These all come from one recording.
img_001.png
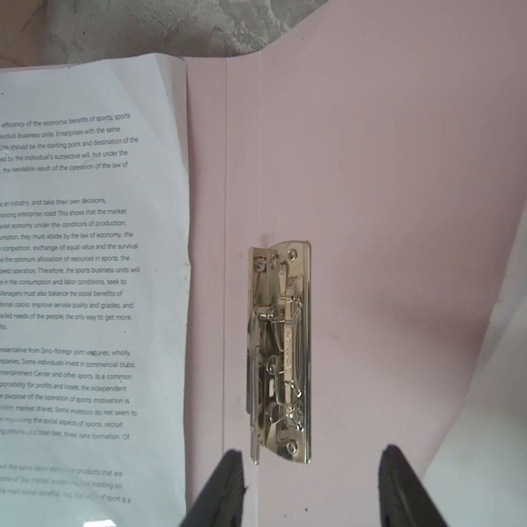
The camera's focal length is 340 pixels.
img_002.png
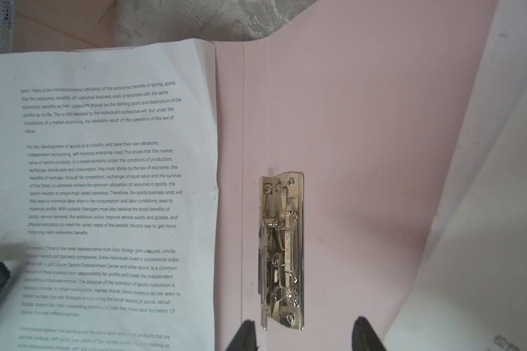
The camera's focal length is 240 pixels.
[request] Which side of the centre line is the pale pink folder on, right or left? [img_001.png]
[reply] right
